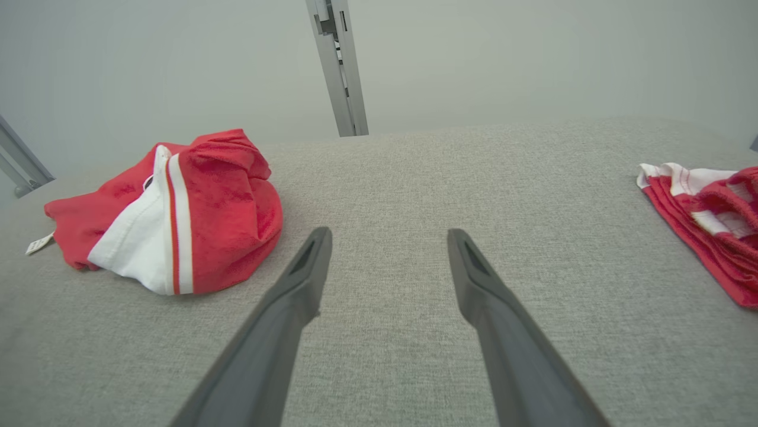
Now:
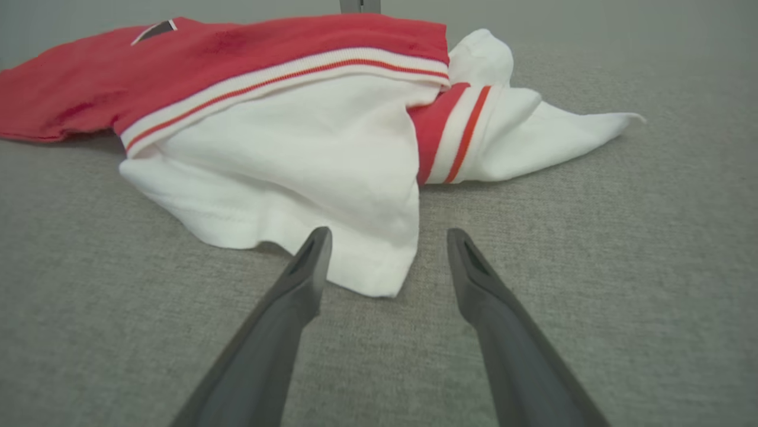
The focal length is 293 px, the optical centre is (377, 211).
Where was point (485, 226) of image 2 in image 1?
[433, 257]
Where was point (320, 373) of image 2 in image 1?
[340, 348]
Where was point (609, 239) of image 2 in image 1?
[508, 257]
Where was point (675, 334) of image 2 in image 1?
[545, 305]
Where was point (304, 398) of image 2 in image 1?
[332, 362]
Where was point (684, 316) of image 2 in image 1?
[552, 295]
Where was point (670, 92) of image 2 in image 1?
[564, 155]
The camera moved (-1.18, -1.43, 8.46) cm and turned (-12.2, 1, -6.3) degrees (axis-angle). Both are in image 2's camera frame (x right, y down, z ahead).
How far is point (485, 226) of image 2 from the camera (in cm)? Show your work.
Same point in image 1: (433, 257)
Lens distortion: small
Without the rotation = (433, 257) rotated by (12.2, -1, 6.3) degrees = (425, 200)
Disparity in x = 425 - 485 = -60 px
Pixels from centre = 425 - 377 = 48 px
Depth = (focal length * move right - pixels from centre * move ahead) / disparity = (293 * (-1.18) - 48 * 8.46) / (-60) = (-345.74 - 406.08) / (-60) = -751.82 / (-60) = 12.5 cm
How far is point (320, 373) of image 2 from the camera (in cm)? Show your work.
Same point in image 1: (340, 348)
Lens distortion: small
Without the rotation = (340, 348) rotated by (12.2, -1, 6.3) degrees = (327, 274)
Disparity in y = 274 - 373 = -99 px
Pixels from centre = 274 - 211 = 63 px
Depth = (focal length * move down - pixels from centre * move ahead) / disparity = (293 * (-1.43) - 63 * 8.46) / (-99) = (-418.99 - 532.98) / (-99) = -951.97 / (-99) = 9.6 cm
